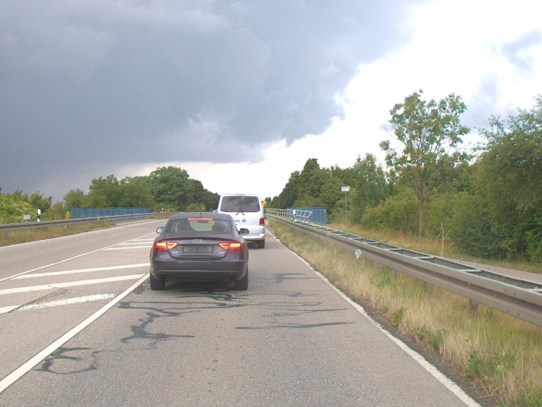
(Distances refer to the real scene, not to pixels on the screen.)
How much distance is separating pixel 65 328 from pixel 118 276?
5895 mm

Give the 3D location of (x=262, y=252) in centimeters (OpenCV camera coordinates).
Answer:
(-30, 158, 2123)

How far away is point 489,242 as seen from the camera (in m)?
19.5

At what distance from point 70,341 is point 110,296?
3593 millimetres

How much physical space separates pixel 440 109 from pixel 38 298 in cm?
2055

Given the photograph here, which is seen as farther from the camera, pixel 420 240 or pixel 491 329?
pixel 420 240

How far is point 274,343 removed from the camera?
716cm

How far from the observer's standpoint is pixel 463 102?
27129mm

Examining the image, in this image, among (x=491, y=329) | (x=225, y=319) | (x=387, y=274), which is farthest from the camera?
(x=387, y=274)

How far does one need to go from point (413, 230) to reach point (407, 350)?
951 inches

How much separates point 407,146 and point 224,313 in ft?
63.8

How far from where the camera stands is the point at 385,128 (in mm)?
28510

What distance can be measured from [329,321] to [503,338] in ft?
9.00

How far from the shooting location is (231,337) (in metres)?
7.46

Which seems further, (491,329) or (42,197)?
(42,197)

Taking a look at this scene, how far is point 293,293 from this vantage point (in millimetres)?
11362

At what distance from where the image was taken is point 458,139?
27.8 metres

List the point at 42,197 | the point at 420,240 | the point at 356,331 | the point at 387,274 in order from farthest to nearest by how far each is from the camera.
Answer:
the point at 42,197, the point at 420,240, the point at 387,274, the point at 356,331

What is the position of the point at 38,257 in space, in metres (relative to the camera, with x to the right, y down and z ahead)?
(-6.95, 1.53, 18.53)

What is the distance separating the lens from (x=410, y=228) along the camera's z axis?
30607mm

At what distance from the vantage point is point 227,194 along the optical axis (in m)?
22.9

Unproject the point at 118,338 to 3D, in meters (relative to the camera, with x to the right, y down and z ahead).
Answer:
(-1.78, 1.50, 7.25)
